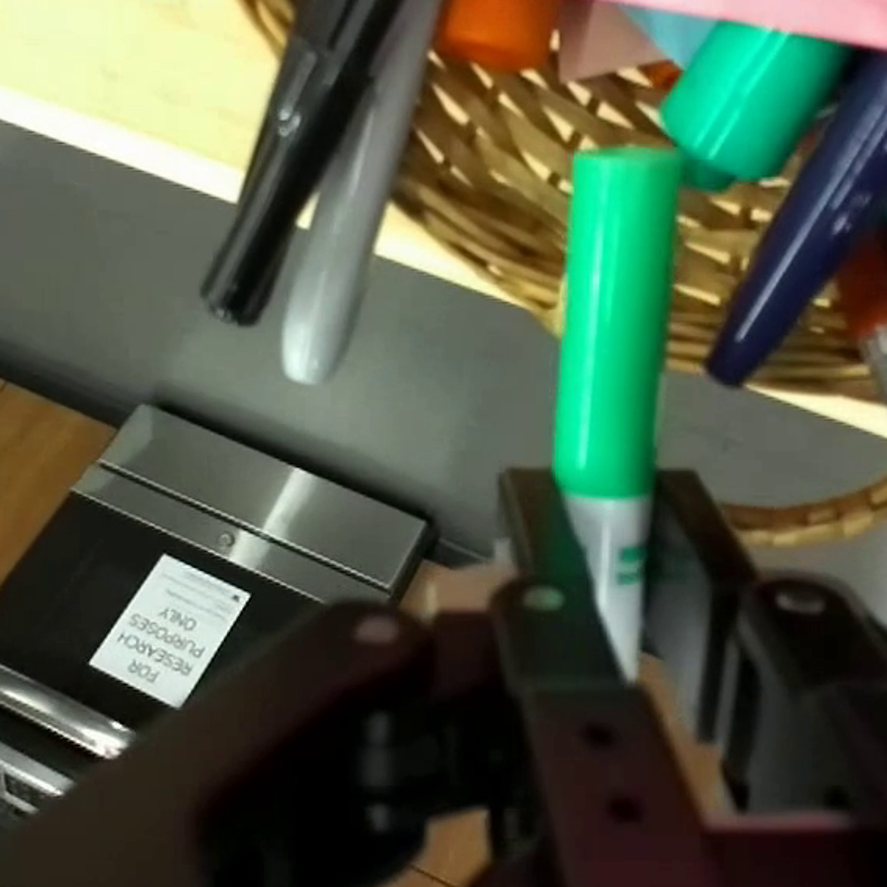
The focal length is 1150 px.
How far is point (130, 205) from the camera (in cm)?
211.4
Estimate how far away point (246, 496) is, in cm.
250.3
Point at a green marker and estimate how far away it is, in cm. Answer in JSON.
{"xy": [624, 177], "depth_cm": 13.9}
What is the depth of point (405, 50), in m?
0.168
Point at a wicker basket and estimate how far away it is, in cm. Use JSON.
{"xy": [499, 190], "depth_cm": 19.5}
